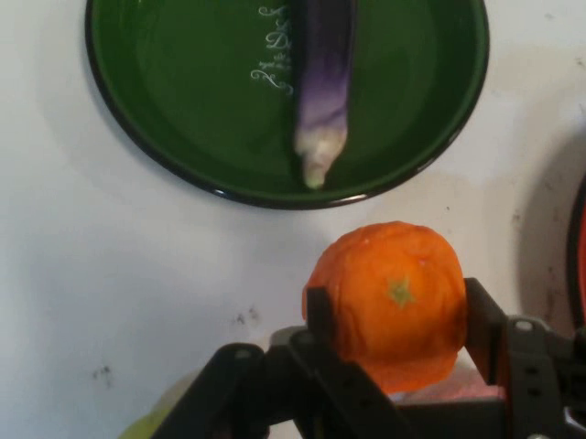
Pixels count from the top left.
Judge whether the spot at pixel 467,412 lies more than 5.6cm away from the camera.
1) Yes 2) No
1
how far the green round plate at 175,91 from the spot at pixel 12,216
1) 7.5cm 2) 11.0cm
2
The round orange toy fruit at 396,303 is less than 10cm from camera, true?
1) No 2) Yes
1
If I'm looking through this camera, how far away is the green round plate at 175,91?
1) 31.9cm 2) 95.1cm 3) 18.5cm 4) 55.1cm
1
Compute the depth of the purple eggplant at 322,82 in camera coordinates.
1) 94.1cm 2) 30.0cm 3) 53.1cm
2
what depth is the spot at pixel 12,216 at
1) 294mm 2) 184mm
1
